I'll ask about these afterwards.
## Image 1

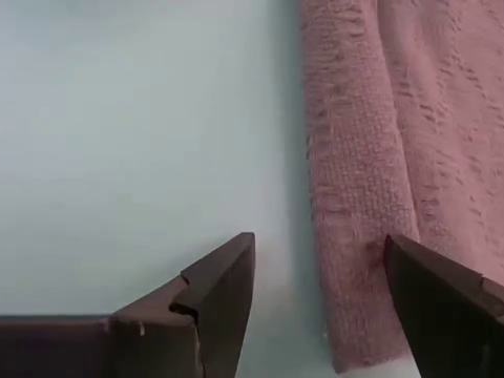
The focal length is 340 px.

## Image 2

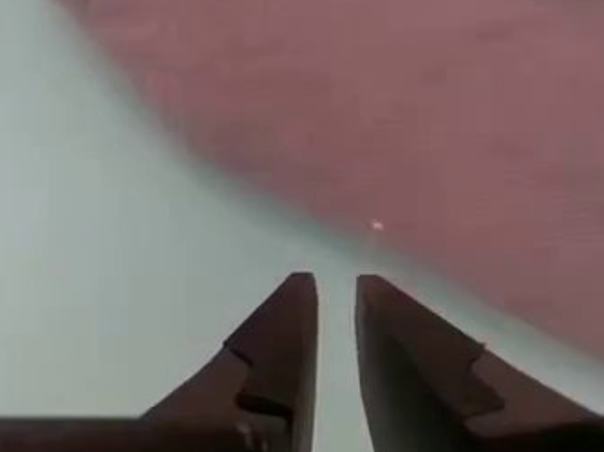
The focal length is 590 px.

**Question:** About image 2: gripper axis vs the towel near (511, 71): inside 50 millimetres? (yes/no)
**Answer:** no

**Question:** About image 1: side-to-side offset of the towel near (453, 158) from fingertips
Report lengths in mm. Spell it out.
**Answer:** sixty-two millimetres right

